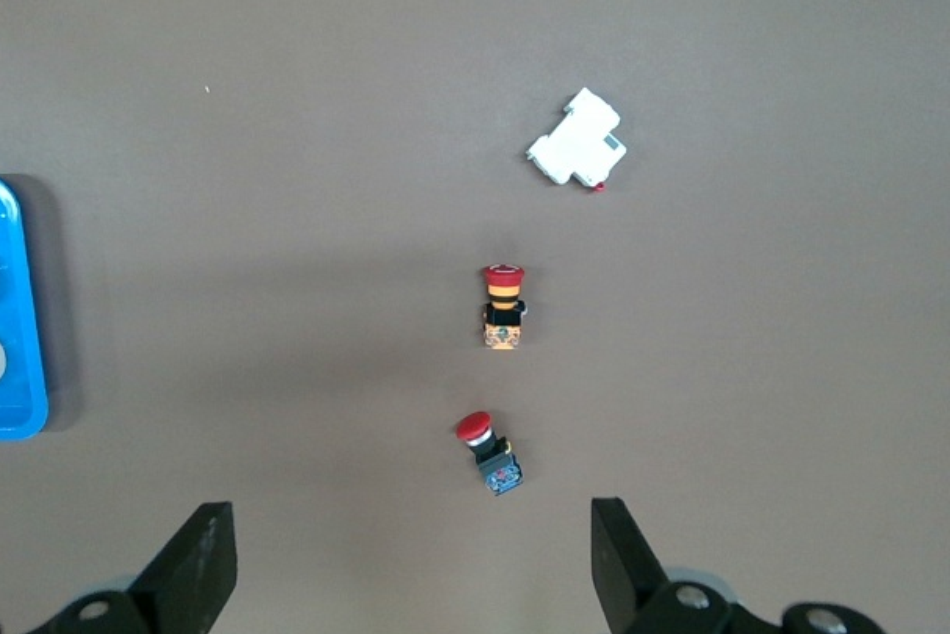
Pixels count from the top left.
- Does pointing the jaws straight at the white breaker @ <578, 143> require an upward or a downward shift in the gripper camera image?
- Up.
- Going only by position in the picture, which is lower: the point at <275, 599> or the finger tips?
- The point at <275, 599>.
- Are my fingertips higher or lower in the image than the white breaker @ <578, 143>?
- Lower.
